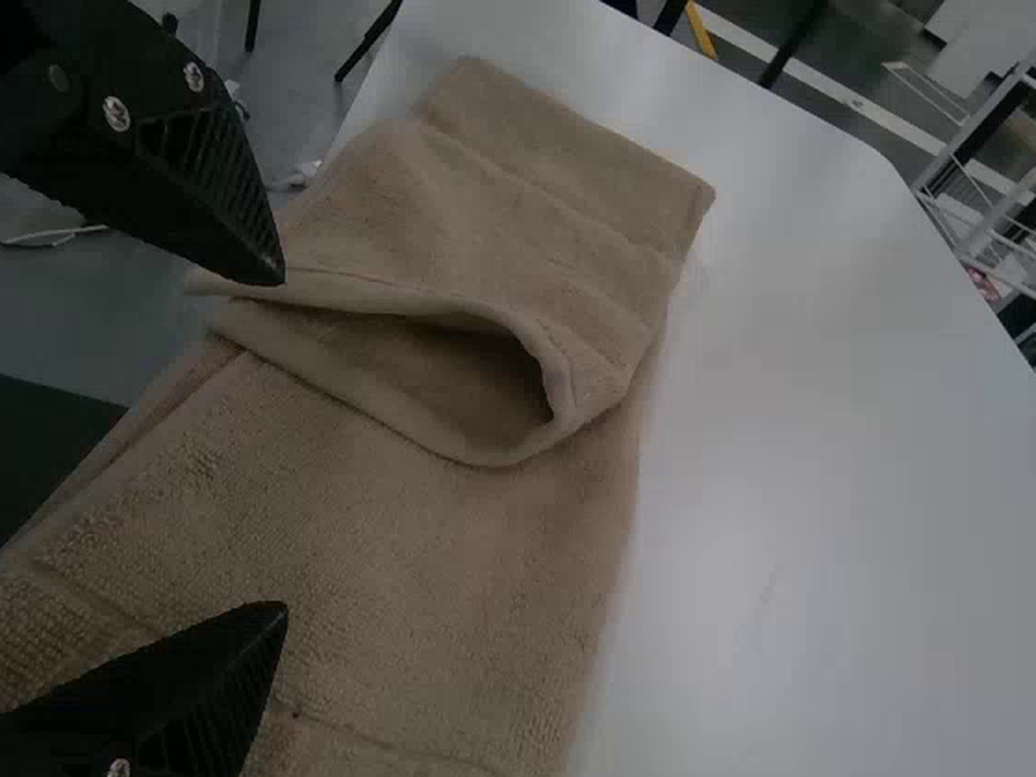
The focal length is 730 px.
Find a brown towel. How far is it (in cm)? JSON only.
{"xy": [395, 449], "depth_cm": 26.0}
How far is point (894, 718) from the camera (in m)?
0.294
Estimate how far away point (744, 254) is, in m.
0.534
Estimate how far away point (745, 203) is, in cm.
60.2
